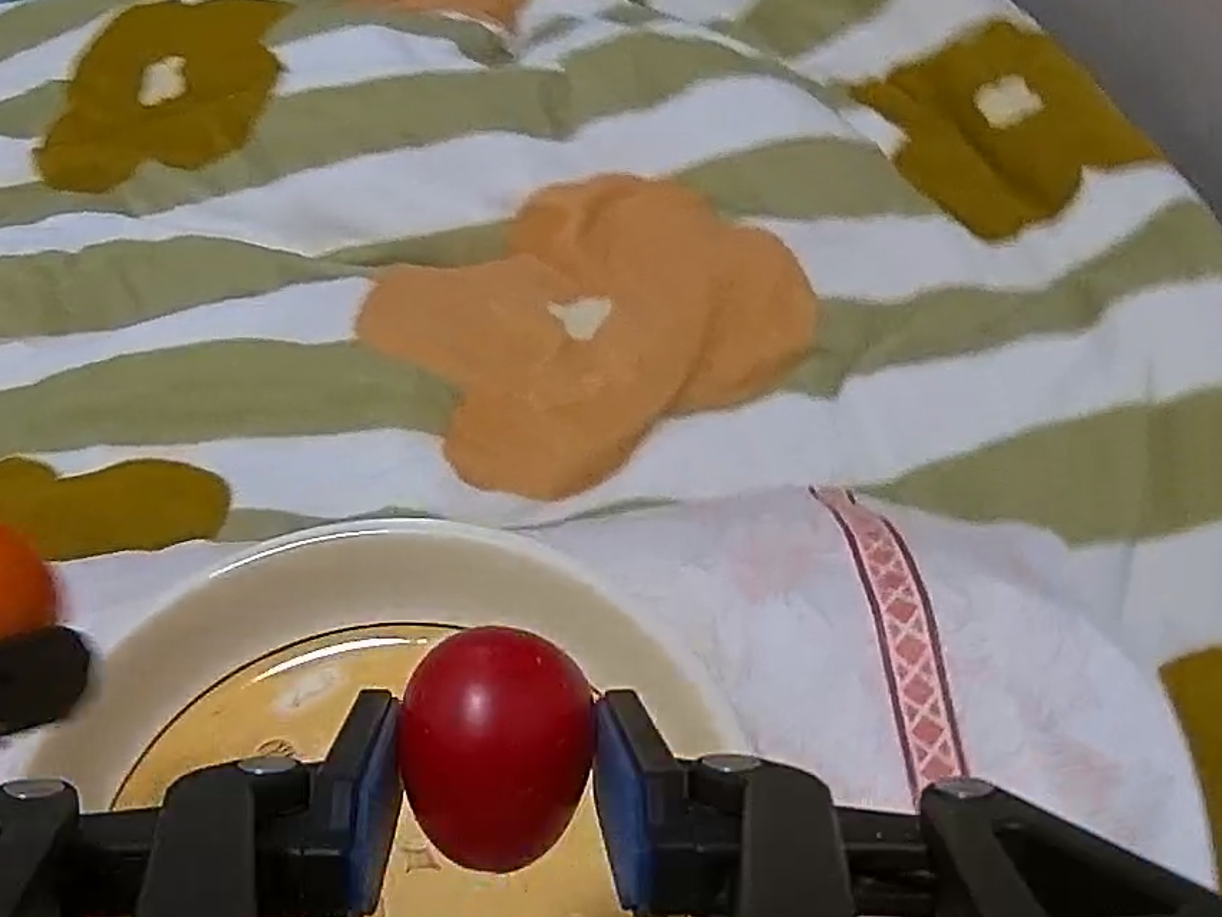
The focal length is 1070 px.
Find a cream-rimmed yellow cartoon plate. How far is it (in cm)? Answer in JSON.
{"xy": [270, 646], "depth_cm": 31.3}
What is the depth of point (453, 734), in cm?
13.0
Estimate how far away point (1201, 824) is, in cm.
21.2
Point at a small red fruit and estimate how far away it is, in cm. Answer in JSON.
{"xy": [492, 705], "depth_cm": 13.0}
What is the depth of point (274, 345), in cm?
67.7
